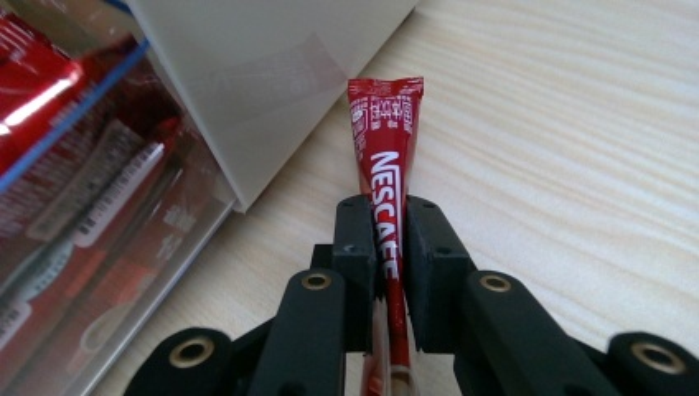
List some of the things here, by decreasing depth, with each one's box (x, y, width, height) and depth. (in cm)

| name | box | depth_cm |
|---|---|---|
| white box | [129, 0, 288, 211] | 8.5 |
| clear plastic box | [0, 2, 234, 392] | 7.1 |

